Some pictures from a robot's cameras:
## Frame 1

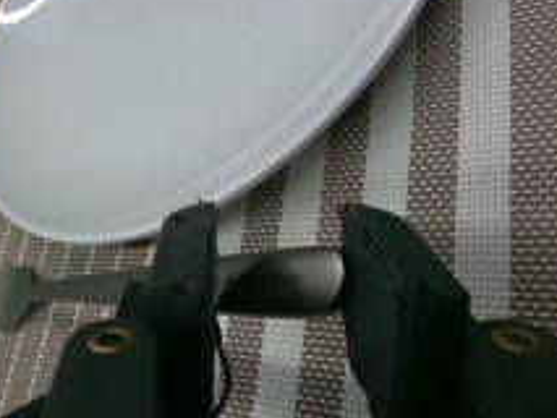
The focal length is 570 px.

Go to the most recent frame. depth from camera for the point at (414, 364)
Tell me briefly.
Close to 7.2 centimeters.
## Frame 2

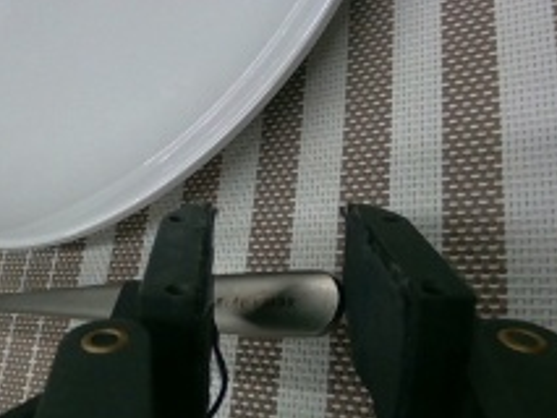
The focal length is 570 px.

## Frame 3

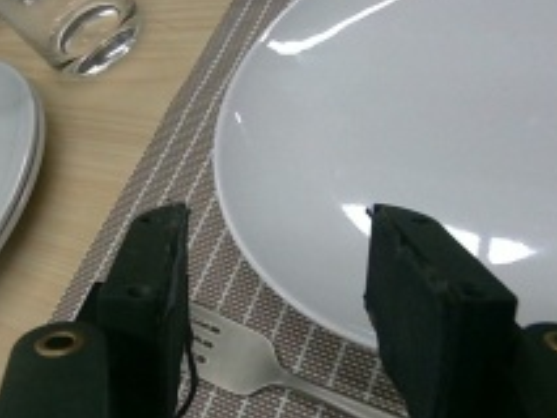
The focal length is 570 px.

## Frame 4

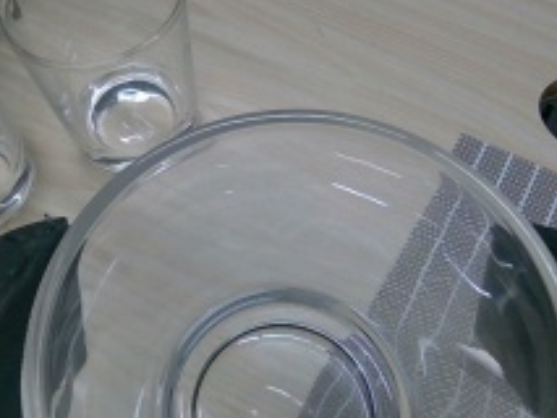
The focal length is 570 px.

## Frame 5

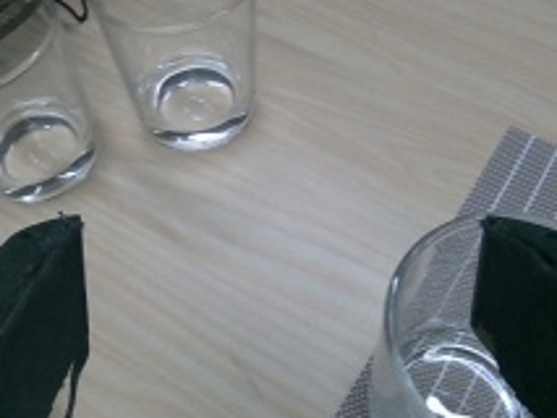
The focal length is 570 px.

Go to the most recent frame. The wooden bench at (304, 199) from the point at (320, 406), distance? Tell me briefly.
Close to 9.8 centimeters.
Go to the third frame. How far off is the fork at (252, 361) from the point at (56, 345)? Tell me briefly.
14.1 centimeters
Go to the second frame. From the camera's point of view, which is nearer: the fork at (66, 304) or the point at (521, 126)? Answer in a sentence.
The nearer one is the point at (521, 126).
